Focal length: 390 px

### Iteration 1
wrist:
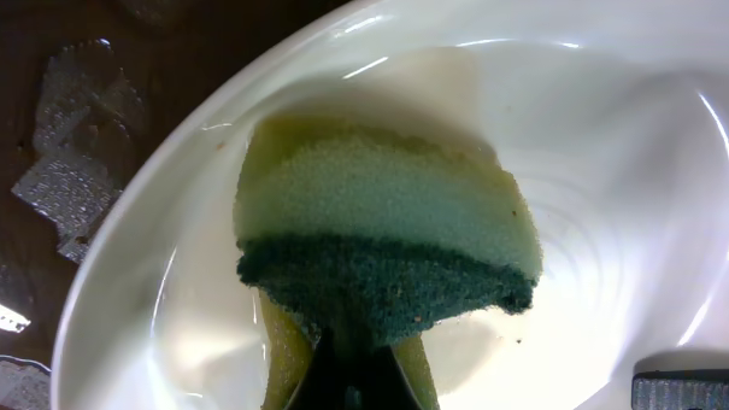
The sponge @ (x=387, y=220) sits 8.5 centimeters from the camera.
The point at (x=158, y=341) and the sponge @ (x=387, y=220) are 6.8 centimeters apart.
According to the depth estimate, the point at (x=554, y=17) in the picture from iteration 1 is 8.0 centimeters from the camera.
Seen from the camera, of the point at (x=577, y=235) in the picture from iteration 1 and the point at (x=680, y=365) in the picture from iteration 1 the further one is the point at (x=680, y=365) in the picture from iteration 1.

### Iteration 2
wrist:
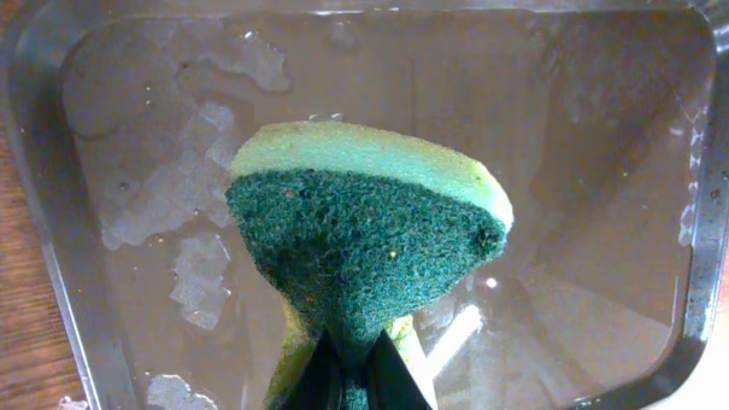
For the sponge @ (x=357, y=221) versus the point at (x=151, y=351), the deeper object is the point at (x=151, y=351).
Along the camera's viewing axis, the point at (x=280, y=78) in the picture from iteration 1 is 7.6 centimeters out.

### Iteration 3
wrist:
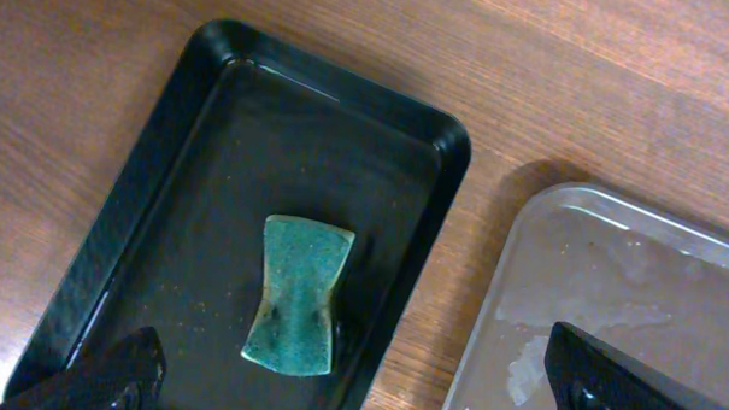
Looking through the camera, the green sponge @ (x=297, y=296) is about 23.6 centimeters away.
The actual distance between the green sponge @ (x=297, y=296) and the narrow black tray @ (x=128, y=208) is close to 12.4 centimeters.
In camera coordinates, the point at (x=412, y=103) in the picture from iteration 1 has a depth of 8.8 centimeters.
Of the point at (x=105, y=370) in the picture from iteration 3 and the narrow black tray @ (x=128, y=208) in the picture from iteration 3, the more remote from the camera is the narrow black tray @ (x=128, y=208) in the picture from iteration 3.
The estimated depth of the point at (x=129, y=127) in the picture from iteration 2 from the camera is 16.1 centimeters.
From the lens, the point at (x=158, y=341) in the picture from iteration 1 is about 10.0 centimeters away.
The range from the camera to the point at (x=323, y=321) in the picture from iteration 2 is 8.5 centimeters.
